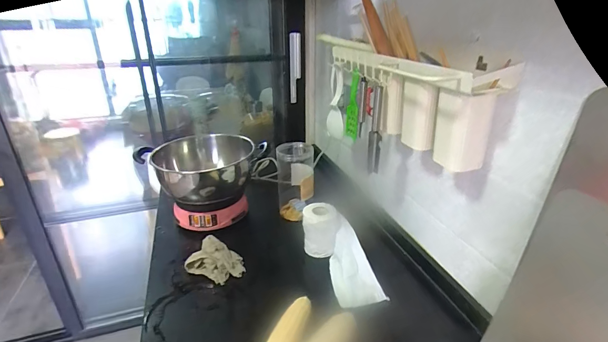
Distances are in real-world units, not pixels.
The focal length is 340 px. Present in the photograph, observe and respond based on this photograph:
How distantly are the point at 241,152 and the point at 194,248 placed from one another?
350 mm

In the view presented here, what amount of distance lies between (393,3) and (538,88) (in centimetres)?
37.5

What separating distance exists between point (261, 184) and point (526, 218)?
0.791 metres

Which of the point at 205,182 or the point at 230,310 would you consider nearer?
the point at 230,310

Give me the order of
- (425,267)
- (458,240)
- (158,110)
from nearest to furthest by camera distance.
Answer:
(458,240) → (425,267) → (158,110)

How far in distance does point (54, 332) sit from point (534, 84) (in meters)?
1.873

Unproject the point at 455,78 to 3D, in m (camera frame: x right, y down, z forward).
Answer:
(0.208, -0.126, 0.467)

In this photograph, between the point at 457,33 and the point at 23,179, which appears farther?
the point at 23,179

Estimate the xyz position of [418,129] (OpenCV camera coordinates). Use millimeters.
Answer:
(208, -75, 618)

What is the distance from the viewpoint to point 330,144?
3.631ft

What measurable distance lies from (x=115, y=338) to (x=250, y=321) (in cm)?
115.2

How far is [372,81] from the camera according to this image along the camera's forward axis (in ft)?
2.253

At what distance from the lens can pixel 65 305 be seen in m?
1.421

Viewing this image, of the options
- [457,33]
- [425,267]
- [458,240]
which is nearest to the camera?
[457,33]

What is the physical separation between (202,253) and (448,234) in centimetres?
53.2

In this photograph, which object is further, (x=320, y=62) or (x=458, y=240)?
(x=320, y=62)

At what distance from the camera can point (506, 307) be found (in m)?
0.498

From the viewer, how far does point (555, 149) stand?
0.454m

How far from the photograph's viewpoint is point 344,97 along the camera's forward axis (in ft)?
3.175

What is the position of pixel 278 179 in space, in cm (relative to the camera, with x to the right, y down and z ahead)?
(-8.4, 2.9, 112.3)

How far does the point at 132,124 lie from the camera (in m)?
1.589

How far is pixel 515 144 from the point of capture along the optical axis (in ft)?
1.651

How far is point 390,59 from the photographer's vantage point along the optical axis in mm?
597
